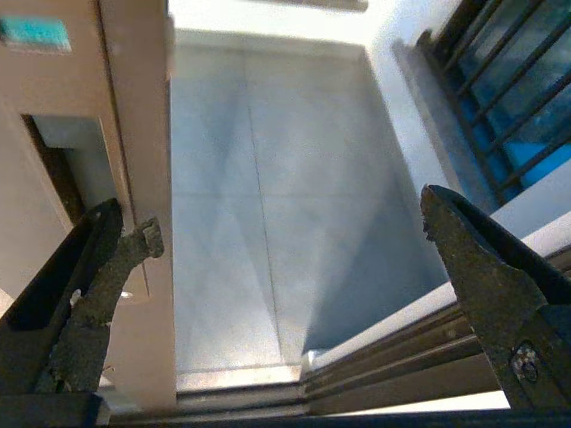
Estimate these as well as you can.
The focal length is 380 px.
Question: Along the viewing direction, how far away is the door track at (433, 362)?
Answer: approximately 59.4 cm

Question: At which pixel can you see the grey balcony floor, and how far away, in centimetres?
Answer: (254, 207), 134.4 cm

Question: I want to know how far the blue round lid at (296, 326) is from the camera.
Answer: can't see any blue round lid

